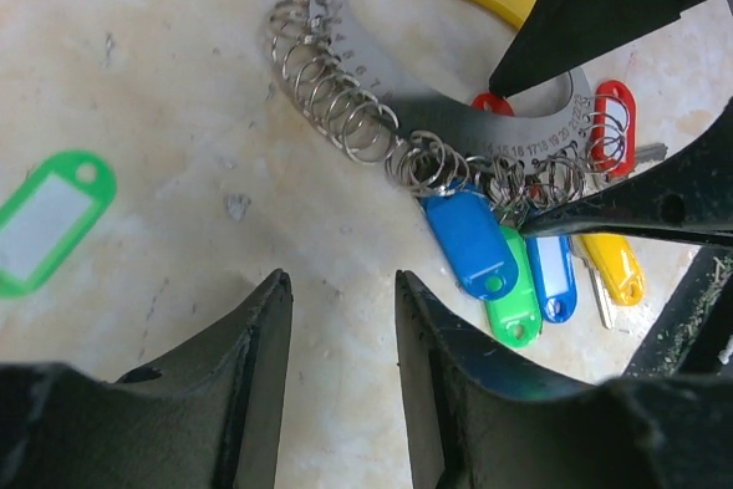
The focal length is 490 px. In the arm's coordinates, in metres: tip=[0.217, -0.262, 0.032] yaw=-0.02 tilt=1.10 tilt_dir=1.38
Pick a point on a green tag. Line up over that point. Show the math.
Green tag: pixel (18, 250)
Where the gripper would land: (325, 287)
Error right in the image ≈ -0.094 m
Error up in the image ≈ 0.008 m
Image right, in the arm's axes = (cos(yaw), sin(yaw)) = (cos(-0.02), sin(-0.02)) = (1.000, -0.020)
Image up, in the arm's axes = (-sin(yaw), cos(yaw)) = (0.020, 1.000)
Move = error right × image right + error up × image up = -0.094 × (1.000, -0.020) + 0.008 × (0.020, 1.000) = (-0.094, 0.010) m
Target = tip + move = (0.217, -0.262) + (-0.094, 0.010) = (0.123, -0.252) m
Distance to move = √((-0.094)² + 0.010²) = 0.095 m
Lined up before the move (within 0.02 m)? 0.095 ≥ 0.02, so no
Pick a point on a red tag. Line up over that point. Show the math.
Red tag: pixel (485, 101)
Where the gripper would land: (325, 287)
Error right in the image ≈ 0.067 m
Error up in the image ≈ 0.078 m
Image right, in the arm's axes = (cos(yaw), sin(yaw)) = (cos(-0.02), sin(-0.02)) = (1.000, -0.020)
Image up, in the arm's axes = (-sin(yaw), cos(yaw)) = (0.020, 1.000)
Move = error right × image right + error up × image up = 0.067 × (1.000, -0.020) + 0.078 × (0.020, 1.000) = (0.069, 0.077) m
Target = tip + move = (0.217, -0.262) + (0.069, 0.077) = (0.286, -0.185) m
Distance to move = √(0.069² + 0.077²) = 0.103 m
Lined up before the move (within 0.02 m)? 0.103 ≥ 0.02, so no
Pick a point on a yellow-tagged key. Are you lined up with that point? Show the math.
Yellow-tagged key: pixel (610, 251)
Where the gripper would land: (325, 287)
Error right in the image ≈ 0.128 m
Error up in the image ≈ 0.018 m
Image right, in the arm's axes = (cos(yaw), sin(yaw)) = (cos(-0.02), sin(-0.02)) = (1.000, -0.020)
Image up, in the arm's axes = (-sin(yaw), cos(yaw)) = (0.020, 1.000)
Move = error right × image right + error up × image up = 0.128 × (1.000, -0.020) + 0.018 × (0.020, 1.000) = (0.128, 0.015) m
Target = tip + move = (0.217, -0.262) + (0.128, 0.015) = (0.345, -0.247) m
Distance to move = √(0.128² + 0.015²) = 0.129 m
Lined up (within 0.02 m)? 0.129 ≥ 0.02, so no
